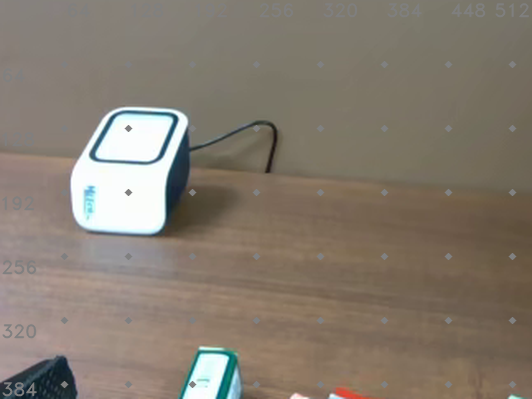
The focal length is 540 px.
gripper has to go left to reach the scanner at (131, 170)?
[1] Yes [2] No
[1] Yes
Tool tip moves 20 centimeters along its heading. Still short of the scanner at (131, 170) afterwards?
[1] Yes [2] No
[1] Yes
